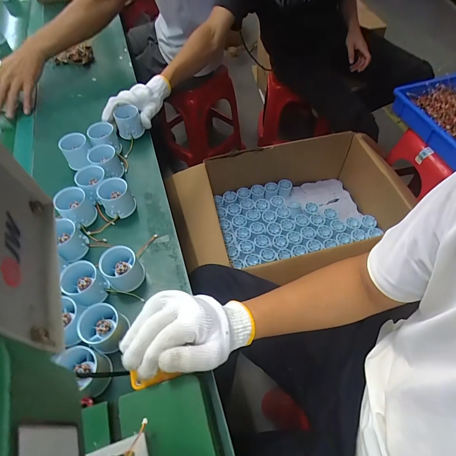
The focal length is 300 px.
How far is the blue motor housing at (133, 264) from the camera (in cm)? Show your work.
Endpoints: (107, 249), (135, 289)
True size ~ 7.4 cm
Size in the image = sqrt((135 - 107)**2 + (289 - 249)**2) = 49 px
Depth = focal length * true size / size in the image = 300 * 7.4 / 49 = 45.3 cm
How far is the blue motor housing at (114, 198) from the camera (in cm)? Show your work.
Endpoints: (105, 179), (126, 218)
True size ~ 7.8 cm
Size in the image = sqrt((126 - 105)**2 + (218 - 179)**2) = 44 px
Depth = focal length * true size / size in the image = 300 * 7.8 / 44 = 53.2 cm
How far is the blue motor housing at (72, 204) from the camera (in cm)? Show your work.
Endpoints: (61, 189), (90, 226)
True size ~ 8.0 cm
Size in the image = sqrt((90 - 61)**2 + (226 - 189)**2) = 47 px
Depth = focal length * true size / size in the image = 300 * 8.0 / 47 = 51.1 cm
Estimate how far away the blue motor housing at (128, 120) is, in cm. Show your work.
Endpoints: (123, 104), (134, 139)
True size ~ 7.9 cm
Size in the image = sqrt((134 - 123)**2 + (139 - 104)**2) = 37 px
Depth = focal length * true size / size in the image = 300 * 7.9 / 37 = 64.1 cm
